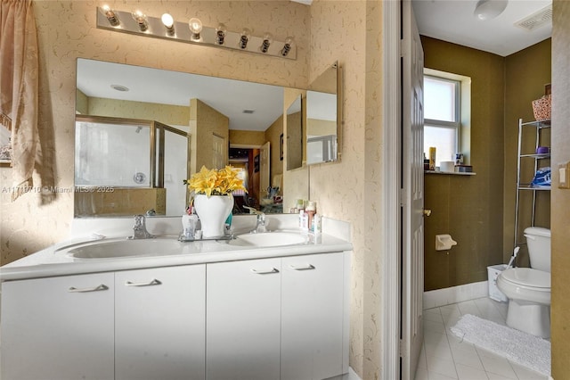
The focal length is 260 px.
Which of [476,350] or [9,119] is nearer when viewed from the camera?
[9,119]

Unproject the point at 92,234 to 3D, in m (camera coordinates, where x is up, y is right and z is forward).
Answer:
(-0.26, -1.13, 1.53)

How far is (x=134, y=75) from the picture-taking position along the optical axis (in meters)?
1.63

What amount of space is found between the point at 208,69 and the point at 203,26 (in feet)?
0.90

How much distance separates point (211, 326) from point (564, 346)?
1497 mm

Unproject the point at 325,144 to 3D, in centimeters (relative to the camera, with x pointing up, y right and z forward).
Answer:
(31, 27, 174)

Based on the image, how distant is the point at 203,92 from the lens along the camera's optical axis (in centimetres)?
177

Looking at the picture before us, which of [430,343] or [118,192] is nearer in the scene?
[118,192]

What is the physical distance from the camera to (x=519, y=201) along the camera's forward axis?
2.61 meters

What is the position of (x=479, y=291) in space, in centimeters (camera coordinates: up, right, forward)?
(-101, 194, 261)

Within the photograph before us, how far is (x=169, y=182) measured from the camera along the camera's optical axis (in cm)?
168

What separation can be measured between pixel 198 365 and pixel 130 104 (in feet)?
4.91

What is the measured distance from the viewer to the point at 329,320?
1.42 m

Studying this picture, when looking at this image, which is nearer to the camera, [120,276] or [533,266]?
[120,276]

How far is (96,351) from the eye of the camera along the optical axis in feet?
3.52

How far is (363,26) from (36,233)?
2.13 m

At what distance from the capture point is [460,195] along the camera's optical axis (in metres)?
2.51

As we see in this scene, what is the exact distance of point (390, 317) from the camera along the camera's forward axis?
131cm

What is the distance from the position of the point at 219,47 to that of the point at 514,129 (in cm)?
289

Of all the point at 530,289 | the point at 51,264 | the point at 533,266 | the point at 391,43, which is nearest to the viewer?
the point at 51,264

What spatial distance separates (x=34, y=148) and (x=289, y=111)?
1.54 meters

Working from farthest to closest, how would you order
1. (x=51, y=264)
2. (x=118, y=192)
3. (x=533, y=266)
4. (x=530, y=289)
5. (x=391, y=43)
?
(x=533, y=266) → (x=530, y=289) → (x=118, y=192) → (x=391, y=43) → (x=51, y=264)

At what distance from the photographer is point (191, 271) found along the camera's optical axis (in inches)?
47.0
